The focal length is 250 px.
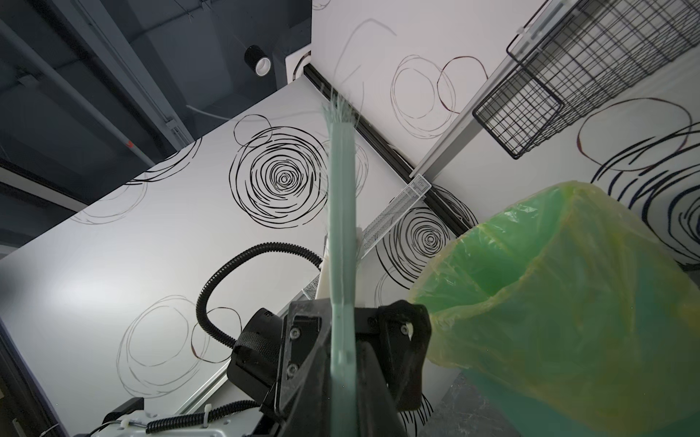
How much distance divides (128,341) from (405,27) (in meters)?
0.933

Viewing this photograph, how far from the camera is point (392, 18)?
1.817 ft

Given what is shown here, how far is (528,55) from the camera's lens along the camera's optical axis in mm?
378

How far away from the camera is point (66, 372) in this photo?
547 millimetres

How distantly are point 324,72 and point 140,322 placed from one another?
2.829 feet

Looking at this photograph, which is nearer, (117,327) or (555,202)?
(555,202)

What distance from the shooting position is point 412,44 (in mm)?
553

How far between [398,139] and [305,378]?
774 millimetres

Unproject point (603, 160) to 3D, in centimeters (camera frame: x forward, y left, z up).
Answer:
(43.1, -46.2, 9.4)

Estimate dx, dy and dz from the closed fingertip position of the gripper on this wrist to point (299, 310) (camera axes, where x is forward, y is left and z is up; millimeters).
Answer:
(76, 28, -10)

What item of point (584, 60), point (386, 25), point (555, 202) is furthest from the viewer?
point (386, 25)

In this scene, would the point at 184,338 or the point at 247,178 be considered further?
the point at 247,178

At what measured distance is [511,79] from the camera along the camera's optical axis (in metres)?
0.402

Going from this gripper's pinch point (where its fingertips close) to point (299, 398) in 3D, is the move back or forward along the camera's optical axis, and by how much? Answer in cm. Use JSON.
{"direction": "back", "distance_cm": 2.7}

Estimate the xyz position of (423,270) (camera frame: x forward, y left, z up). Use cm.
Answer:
(40.4, -13.5, -8.3)

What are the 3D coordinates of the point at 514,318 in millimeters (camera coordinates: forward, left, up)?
(198, -140, -76)

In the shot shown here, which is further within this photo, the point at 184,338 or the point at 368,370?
the point at 184,338

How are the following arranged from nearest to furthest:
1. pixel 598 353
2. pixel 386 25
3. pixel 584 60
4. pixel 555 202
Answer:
pixel 598 353 → pixel 555 202 → pixel 584 60 → pixel 386 25

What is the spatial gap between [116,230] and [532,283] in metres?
0.874

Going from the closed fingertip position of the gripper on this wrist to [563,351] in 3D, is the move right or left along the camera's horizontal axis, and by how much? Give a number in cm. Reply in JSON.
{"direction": "right", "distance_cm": 17.5}

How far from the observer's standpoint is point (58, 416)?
1.717 feet

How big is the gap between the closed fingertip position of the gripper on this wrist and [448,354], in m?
0.197

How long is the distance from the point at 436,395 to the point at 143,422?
24.43 inches

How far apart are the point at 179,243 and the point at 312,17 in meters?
0.717

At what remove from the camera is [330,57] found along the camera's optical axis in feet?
2.540

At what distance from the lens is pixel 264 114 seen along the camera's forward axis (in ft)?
2.640

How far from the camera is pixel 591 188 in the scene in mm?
243
